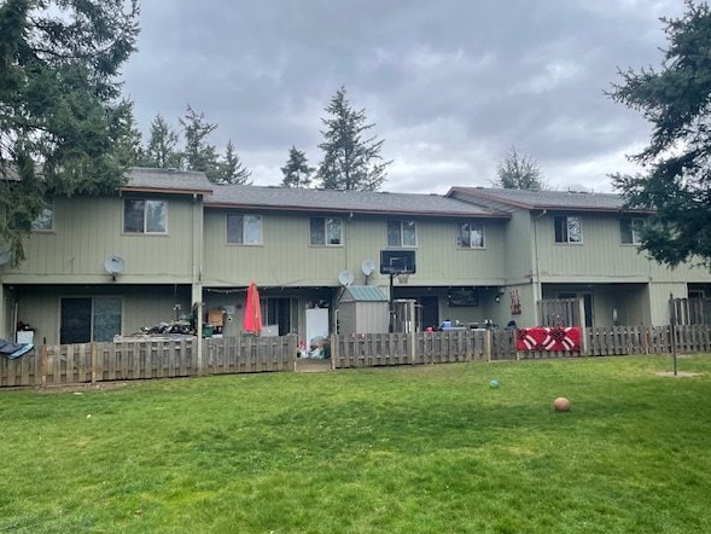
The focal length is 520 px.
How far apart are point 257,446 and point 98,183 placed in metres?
11.0

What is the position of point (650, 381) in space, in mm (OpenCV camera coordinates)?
(6042, 2340, 10585)

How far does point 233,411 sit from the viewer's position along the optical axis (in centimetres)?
824

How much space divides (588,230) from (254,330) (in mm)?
13534

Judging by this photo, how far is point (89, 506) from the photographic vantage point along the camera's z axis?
4331 mm

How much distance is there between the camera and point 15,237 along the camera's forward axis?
1293 cm

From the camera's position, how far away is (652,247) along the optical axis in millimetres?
9918

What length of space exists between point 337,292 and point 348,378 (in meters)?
7.40

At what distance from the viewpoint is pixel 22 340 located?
52.1ft

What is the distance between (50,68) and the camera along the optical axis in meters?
15.4

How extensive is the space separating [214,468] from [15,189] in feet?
39.0

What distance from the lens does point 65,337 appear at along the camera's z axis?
54.9 ft

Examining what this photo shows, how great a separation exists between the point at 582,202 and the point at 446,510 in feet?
63.4

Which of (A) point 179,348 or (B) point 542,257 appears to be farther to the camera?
(B) point 542,257

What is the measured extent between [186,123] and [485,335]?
35.5 m

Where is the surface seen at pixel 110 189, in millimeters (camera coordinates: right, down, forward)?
(-6887, -2189, 14792)

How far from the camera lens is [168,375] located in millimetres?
12512

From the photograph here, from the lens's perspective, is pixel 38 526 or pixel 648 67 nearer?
pixel 38 526

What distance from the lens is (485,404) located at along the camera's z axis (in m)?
8.48

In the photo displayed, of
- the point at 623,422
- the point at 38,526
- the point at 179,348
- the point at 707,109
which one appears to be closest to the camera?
the point at 38,526

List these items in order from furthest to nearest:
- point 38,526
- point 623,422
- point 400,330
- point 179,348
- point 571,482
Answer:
1. point 400,330
2. point 179,348
3. point 623,422
4. point 571,482
5. point 38,526

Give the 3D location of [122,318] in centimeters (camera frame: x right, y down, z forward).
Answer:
(-762, 168, 1720)

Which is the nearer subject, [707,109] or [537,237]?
[707,109]
